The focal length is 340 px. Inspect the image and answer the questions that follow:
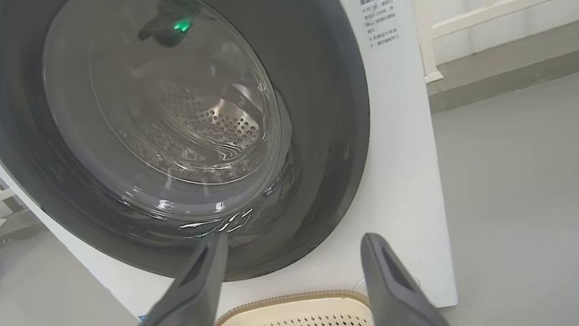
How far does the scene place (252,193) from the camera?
48.5cm

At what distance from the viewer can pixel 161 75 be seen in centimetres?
43.7

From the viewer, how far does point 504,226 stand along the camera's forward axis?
68.6 cm

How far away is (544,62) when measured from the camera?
1.094 meters

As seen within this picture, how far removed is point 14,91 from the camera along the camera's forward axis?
401 mm

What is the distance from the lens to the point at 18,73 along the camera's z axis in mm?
394

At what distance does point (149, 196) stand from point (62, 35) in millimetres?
229

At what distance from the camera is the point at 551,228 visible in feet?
2.102

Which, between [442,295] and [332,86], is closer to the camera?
[332,86]

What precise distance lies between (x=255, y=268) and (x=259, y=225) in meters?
0.069

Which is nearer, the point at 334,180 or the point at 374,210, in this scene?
the point at 334,180

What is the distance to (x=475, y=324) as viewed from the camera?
53.0 centimetres

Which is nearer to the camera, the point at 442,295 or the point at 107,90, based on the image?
the point at 107,90

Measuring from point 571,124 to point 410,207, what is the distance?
72.3cm

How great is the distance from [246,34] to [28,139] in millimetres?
316

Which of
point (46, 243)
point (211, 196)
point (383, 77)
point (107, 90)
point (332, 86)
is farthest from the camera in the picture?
point (46, 243)

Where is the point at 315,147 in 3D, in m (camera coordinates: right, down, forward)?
(0.028, -0.017, 0.383)

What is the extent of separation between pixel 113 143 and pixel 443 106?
1059mm

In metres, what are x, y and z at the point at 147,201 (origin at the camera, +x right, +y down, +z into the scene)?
(-0.217, 0.057, 0.510)

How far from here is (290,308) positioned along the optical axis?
538 millimetres

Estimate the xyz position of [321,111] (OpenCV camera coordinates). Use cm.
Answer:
(3.2, -5.1, 36.1)

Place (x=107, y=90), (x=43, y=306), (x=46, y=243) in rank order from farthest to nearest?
(x=46, y=243)
(x=43, y=306)
(x=107, y=90)

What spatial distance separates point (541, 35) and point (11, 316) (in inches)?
82.75
